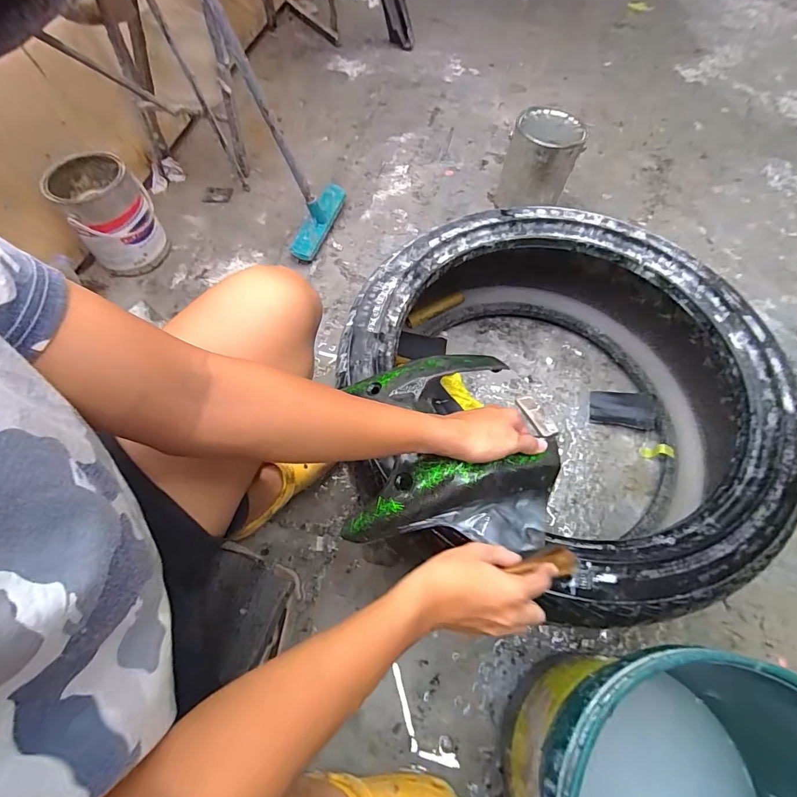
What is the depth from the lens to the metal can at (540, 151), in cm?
106.4
